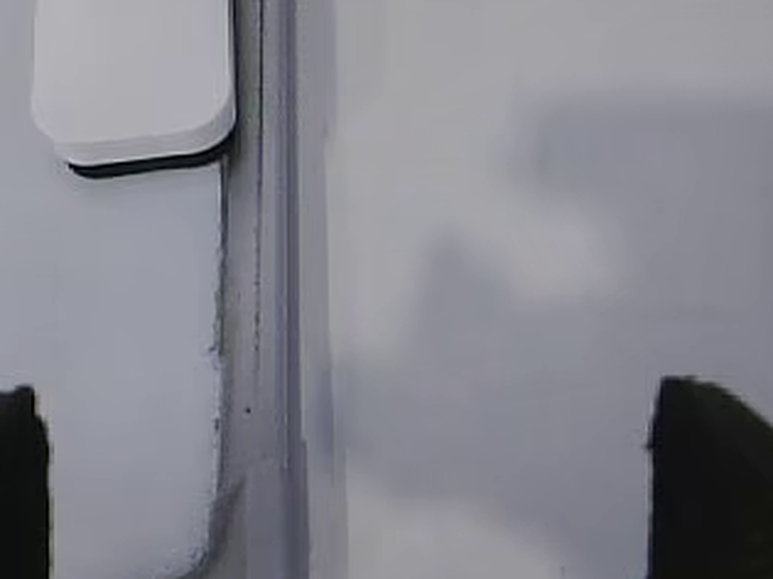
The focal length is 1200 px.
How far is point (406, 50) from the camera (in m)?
0.409
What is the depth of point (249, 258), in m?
0.350
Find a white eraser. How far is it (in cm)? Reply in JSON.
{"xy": [133, 45], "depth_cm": 37.0}
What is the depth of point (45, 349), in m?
0.338
